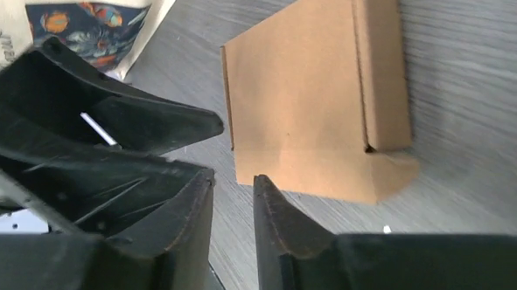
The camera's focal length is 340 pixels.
the box at pixel (316, 79) ahead of fingertips along the gripper's axis - 54mm
the box at pixel (316, 79) side relative to gripper (left/right) - Right
